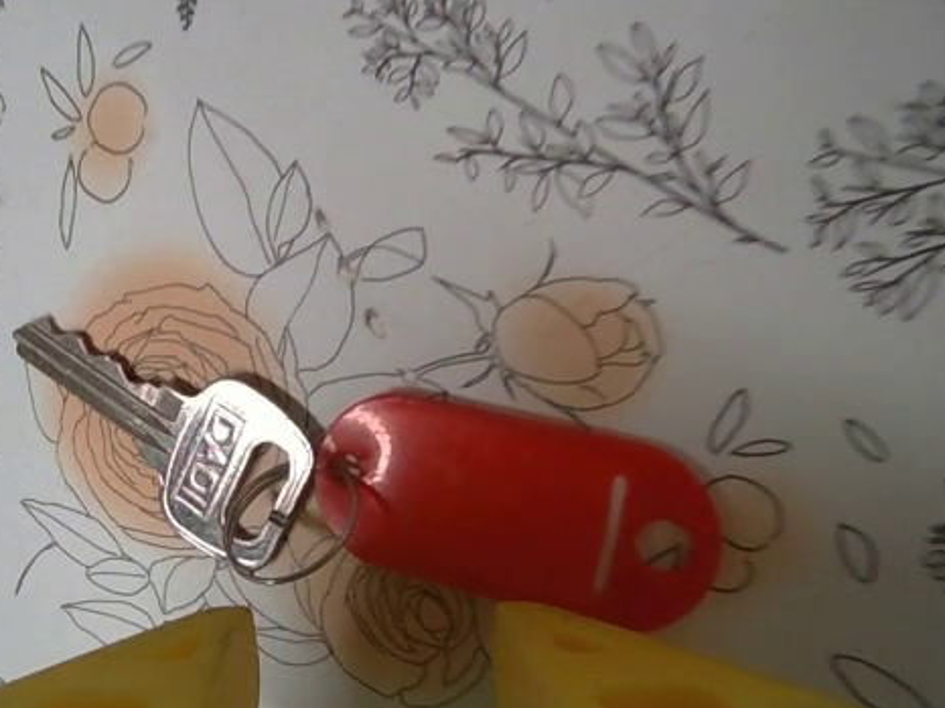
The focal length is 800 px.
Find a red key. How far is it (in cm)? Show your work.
Position in the image: (491, 502)
Opposite edges: (318, 465), (719, 551)
Size in the image = √((719 - 318)² + (551 - 465)²) = 410 px
Real size ≈ 4.9 cm
Depth = focal length × real size / size in the image = 800 × 4.9 / 410 = 9.6 cm
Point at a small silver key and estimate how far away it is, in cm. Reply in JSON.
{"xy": [199, 439], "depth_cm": 11.1}
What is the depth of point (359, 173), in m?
0.10
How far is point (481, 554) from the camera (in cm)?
9.6
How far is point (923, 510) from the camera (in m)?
0.08
